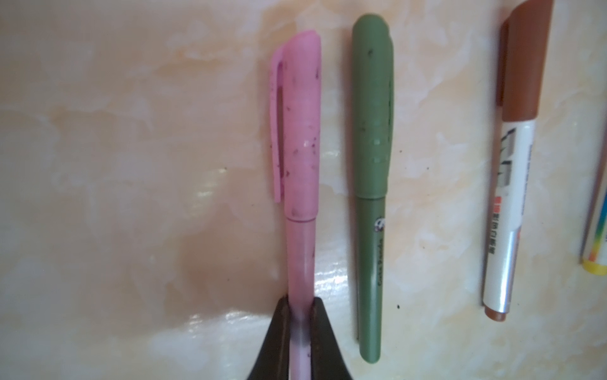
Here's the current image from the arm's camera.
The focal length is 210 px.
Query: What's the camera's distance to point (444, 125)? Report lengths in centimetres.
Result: 9.5
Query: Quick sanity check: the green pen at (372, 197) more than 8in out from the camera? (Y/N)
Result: N
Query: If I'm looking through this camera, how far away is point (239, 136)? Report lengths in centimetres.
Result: 7.9
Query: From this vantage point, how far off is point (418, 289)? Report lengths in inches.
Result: 4.4
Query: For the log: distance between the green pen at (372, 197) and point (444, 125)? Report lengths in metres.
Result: 0.048
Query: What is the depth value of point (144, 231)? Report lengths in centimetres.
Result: 8.0
